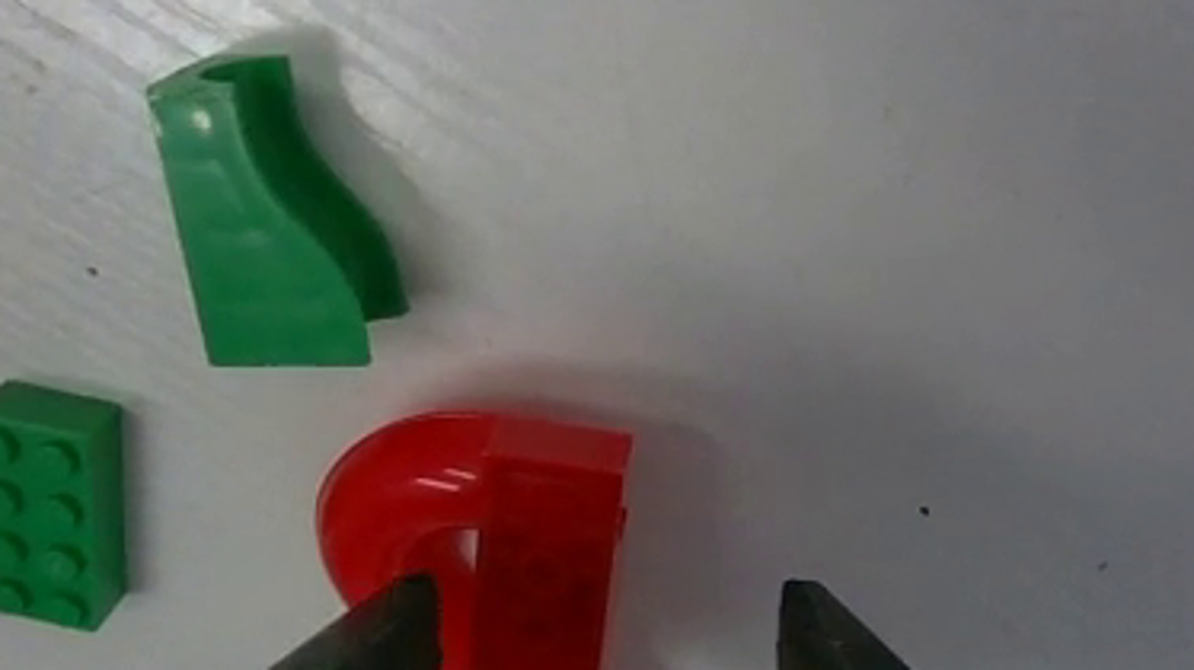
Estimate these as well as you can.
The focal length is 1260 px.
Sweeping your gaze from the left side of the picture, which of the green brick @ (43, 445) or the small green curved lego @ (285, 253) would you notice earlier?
the green brick
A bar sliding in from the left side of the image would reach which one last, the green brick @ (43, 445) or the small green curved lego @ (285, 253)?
the small green curved lego
